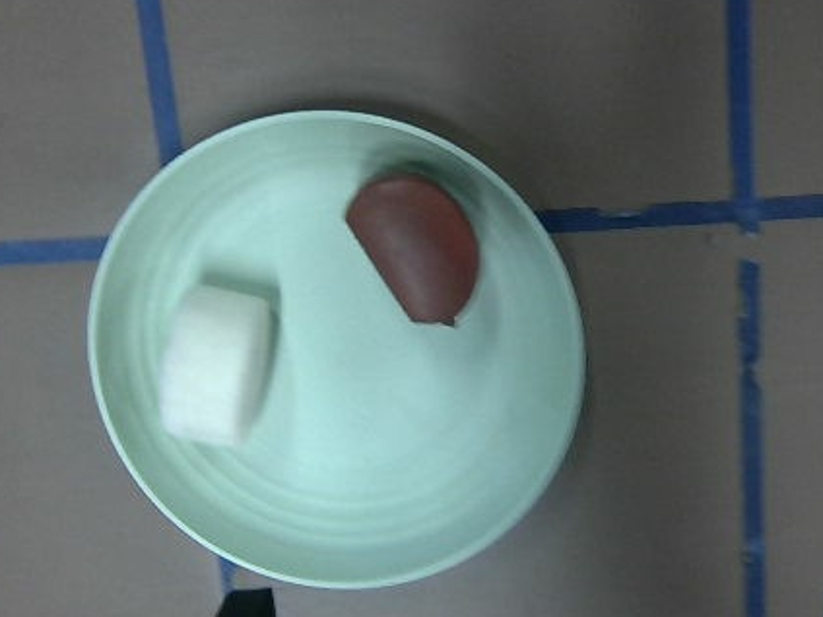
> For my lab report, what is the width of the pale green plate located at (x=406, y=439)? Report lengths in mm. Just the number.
198
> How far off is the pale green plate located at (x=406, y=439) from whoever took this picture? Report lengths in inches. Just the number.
15.6
